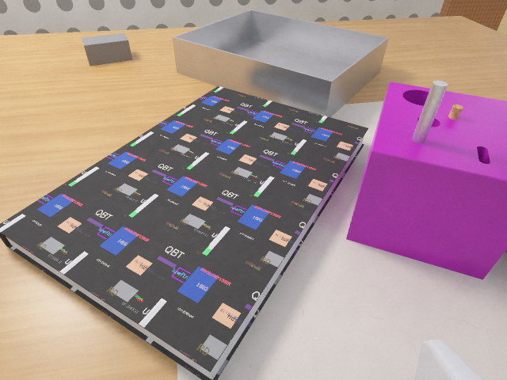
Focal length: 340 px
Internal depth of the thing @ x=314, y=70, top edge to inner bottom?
1.5 in.
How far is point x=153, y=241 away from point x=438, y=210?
6.0 in.
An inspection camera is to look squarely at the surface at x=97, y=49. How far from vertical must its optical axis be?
90 degrees.
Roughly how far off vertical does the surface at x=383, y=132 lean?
90 degrees.
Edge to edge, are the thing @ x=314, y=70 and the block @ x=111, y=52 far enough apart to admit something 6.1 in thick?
No.
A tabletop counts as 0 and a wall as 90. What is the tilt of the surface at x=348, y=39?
90 degrees.
